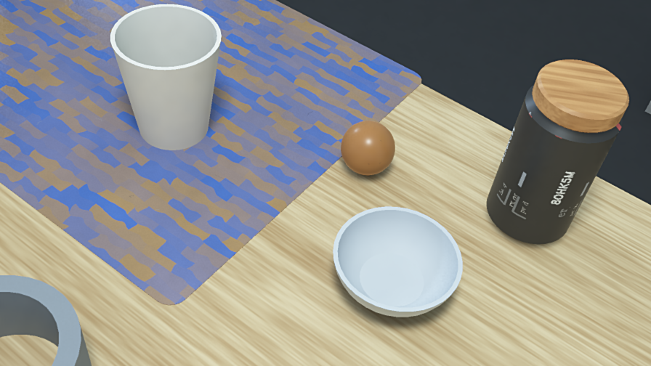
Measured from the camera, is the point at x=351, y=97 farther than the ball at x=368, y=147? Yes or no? Yes
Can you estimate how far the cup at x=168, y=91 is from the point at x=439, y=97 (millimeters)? Approx. 252 mm
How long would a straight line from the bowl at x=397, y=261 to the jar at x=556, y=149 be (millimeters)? Approx. 135 mm
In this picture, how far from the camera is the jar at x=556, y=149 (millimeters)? Approx. 481 mm
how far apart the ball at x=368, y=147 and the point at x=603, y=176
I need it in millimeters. Approx. 1110 mm
